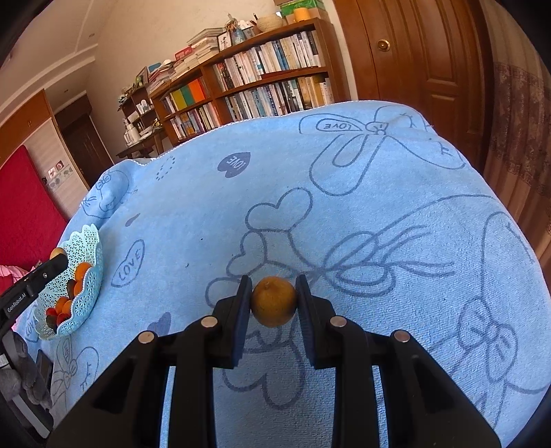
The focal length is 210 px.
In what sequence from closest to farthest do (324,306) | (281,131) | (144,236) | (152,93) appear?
(324,306) → (144,236) → (281,131) → (152,93)

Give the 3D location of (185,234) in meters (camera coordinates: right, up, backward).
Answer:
(-0.109, -0.010, -0.249)

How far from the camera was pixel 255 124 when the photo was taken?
1.360ft

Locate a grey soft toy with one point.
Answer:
[24, 372]

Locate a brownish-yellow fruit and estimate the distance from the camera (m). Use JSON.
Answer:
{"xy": [274, 302], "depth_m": 0.107}

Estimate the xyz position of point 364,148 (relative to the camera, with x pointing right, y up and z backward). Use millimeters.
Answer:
(122, 105, -253)

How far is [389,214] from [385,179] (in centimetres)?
5.5

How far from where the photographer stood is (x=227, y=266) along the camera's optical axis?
0.198 m

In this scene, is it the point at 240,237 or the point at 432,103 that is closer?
the point at 240,237

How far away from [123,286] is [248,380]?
206 mm

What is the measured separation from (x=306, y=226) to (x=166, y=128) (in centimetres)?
205.6

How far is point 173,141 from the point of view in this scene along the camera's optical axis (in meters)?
1.768

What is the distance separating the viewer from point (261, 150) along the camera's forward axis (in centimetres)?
35.3

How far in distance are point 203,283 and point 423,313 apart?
0.190m

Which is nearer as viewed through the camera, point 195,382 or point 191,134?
point 195,382

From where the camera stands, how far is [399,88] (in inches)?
31.44

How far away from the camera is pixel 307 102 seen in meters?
1.002

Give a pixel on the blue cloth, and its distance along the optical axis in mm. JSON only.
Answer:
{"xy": [344, 224], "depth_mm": 190}

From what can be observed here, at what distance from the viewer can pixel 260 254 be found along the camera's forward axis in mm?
195

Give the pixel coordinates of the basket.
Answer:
(88, 276)

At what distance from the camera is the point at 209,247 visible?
8.76 inches
